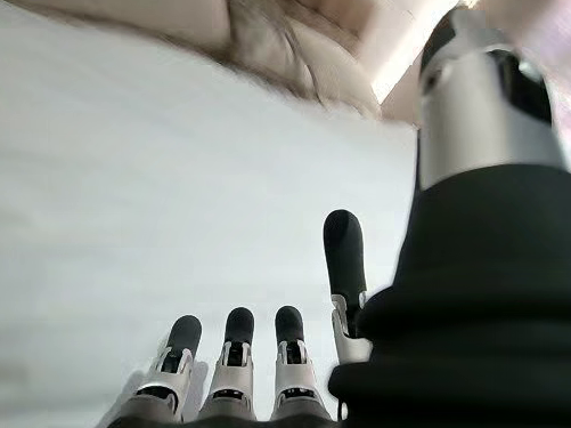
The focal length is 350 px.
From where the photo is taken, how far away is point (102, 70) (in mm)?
410

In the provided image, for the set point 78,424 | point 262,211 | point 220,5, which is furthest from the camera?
point 220,5

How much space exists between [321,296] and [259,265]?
7.0 cm

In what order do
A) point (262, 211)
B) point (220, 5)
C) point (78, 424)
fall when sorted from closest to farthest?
point (78, 424) → point (262, 211) → point (220, 5)

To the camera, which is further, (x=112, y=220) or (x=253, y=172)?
(x=253, y=172)

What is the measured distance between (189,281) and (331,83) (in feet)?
4.232

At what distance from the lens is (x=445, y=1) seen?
242.5 cm

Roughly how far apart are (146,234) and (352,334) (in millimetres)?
251

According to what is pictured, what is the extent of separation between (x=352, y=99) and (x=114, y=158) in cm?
136.5

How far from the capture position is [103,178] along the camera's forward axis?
1.050 feet

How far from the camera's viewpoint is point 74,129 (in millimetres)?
334

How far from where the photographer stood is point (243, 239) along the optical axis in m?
0.345

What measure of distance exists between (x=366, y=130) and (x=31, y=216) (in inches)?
35.80

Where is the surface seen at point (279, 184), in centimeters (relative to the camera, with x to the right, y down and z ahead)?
(-0.7, -3.6, 44.6)

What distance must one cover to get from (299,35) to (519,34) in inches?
73.86

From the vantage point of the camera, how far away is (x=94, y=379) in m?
0.231

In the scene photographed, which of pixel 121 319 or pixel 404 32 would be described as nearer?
pixel 121 319

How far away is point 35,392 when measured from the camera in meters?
0.222

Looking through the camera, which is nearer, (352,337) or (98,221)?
(352,337)

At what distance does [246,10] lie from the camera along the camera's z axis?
1.087 m

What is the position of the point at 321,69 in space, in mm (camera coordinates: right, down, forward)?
(135, -542, 1371)

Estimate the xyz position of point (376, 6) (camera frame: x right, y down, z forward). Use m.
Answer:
(0.464, -1.064, 1.920)

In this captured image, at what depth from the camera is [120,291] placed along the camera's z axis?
0.264 metres
